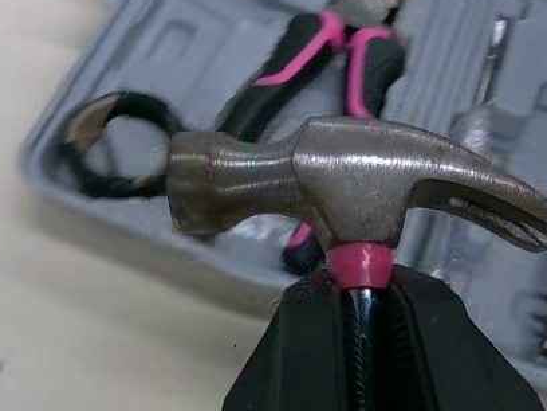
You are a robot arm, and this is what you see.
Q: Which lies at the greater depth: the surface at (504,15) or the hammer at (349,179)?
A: The surface at (504,15) is the more distant one.
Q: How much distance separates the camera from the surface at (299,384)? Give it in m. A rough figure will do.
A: Depth: 0.06 m.
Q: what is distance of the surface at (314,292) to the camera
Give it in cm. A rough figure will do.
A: About 9 cm from the camera.
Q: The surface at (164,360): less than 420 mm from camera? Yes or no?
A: Yes.
